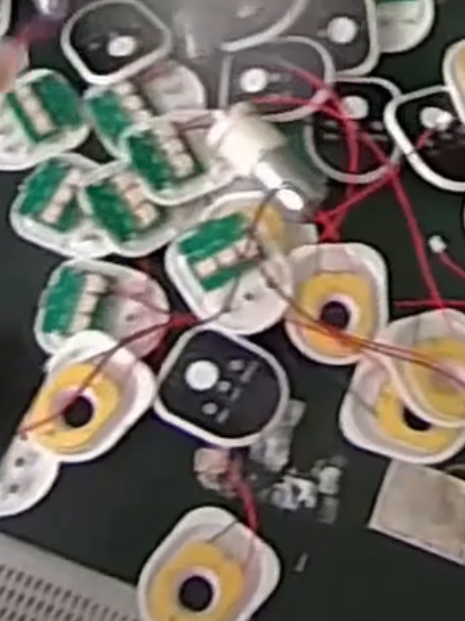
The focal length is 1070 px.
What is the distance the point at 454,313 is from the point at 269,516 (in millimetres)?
129

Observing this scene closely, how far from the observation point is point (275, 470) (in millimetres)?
493

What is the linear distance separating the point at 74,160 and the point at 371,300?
164 mm

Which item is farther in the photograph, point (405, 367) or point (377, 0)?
point (377, 0)

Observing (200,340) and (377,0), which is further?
(377,0)

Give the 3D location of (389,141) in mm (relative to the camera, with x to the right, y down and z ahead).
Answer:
(79, -85, 533)

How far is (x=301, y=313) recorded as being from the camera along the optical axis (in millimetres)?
508

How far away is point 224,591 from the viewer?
0.47 m

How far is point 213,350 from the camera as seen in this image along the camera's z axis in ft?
1.65

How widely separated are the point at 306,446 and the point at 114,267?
0.13 m

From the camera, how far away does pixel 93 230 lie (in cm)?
53.0

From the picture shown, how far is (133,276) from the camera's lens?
523 mm

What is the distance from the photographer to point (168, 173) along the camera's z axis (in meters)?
0.52

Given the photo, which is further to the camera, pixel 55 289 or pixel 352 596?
pixel 55 289

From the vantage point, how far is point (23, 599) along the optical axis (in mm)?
471

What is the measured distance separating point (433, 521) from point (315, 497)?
0.179 feet

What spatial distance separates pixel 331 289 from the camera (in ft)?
1.68

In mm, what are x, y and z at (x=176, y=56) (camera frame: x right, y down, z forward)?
(-29, -132, 562)

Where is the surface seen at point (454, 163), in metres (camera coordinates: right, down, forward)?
(0.111, -0.074, 0.530)

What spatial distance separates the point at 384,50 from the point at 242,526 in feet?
0.84

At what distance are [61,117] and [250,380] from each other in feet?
0.56
